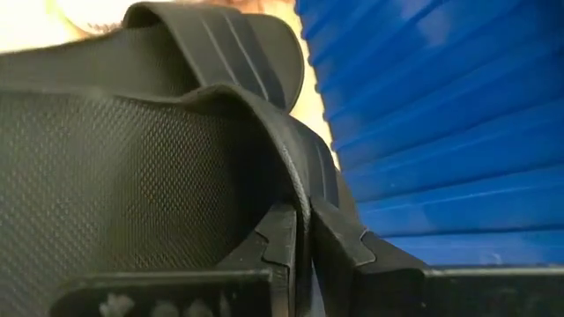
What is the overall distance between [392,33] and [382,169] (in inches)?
4.17

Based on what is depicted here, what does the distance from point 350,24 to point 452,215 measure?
17.4cm

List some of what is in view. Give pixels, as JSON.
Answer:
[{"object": "black slide", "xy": [263, 132]}]

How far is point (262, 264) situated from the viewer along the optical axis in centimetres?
5.9

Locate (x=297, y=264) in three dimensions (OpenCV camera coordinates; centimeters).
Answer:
(0.5, 3.2, 8.5)

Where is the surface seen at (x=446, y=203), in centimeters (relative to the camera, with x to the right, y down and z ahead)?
(11.2, 3.3, 19.3)

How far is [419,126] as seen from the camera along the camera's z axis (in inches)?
8.01

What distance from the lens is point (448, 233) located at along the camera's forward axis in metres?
0.19

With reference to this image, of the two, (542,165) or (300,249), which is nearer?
(300,249)

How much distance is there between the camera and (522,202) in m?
0.16

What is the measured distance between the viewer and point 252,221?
0.13 metres

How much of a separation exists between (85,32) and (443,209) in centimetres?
27.0

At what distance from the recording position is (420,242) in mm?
214

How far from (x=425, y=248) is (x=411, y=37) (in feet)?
0.50

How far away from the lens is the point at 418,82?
0.656ft

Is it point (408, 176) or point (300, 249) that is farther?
point (408, 176)

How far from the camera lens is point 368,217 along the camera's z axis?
258 millimetres

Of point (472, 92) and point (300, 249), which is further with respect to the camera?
point (472, 92)
